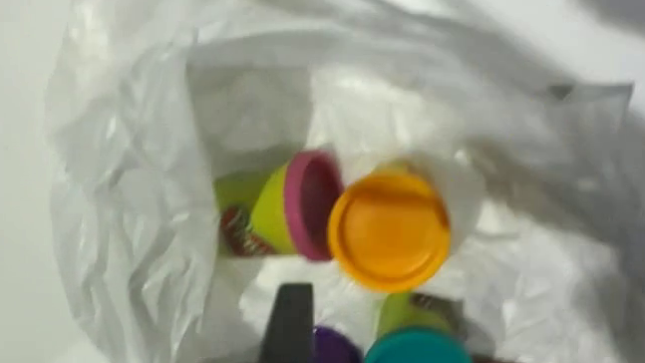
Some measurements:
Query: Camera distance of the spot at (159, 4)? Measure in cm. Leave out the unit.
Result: 27.3
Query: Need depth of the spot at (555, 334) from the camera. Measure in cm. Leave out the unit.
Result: 35.4
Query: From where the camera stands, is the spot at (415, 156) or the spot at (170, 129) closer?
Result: spot at (170, 129)
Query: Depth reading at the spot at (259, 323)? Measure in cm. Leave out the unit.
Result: 37.7
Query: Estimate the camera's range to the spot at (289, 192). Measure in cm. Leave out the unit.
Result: 30.6
